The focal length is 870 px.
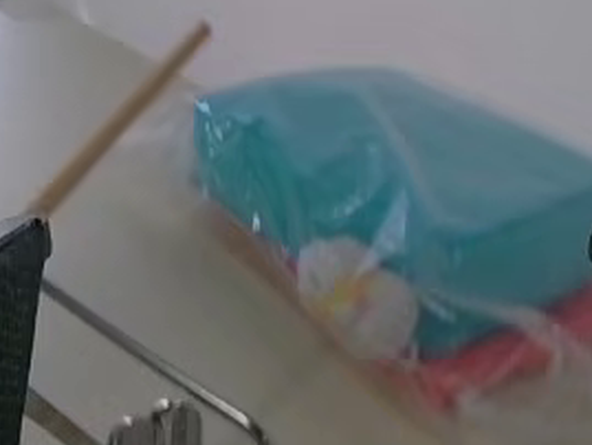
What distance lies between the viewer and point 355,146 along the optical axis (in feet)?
1.678

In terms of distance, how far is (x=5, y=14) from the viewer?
80.9cm

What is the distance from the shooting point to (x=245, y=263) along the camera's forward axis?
54.3 centimetres

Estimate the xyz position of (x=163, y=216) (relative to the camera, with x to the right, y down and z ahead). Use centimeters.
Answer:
(-8.8, -0.4, 57.2)

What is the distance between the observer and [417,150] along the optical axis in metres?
0.517

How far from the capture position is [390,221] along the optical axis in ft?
1.543

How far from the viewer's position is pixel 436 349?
1.568ft

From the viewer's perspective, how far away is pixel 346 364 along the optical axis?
1.567 feet

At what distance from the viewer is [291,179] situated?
0.501 meters

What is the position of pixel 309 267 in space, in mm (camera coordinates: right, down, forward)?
(6, 24, 483)

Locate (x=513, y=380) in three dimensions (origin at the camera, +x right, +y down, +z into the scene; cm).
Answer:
(11.2, 8.2, 47.6)

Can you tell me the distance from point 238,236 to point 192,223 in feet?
0.108

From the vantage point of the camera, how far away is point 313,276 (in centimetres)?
47.9
